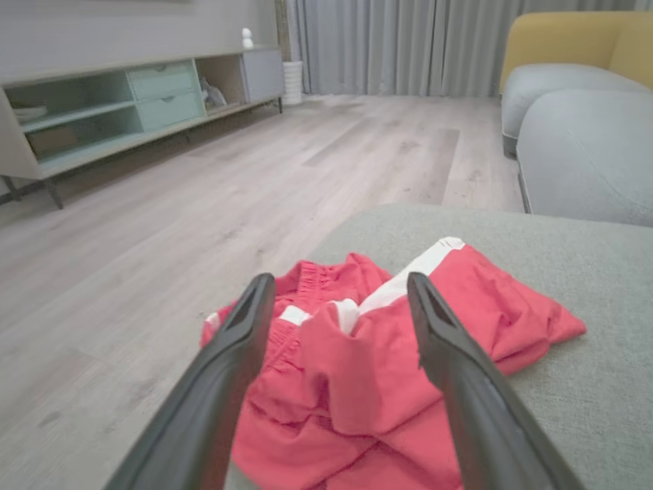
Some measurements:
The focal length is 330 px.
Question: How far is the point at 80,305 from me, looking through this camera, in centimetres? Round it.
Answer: 89 cm

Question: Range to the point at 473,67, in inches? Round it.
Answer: 123 in

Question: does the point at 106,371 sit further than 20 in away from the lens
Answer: yes

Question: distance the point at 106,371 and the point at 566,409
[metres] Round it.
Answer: 0.81 m

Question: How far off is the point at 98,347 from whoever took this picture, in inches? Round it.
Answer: 30 in

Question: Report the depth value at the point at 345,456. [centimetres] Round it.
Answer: 16 cm

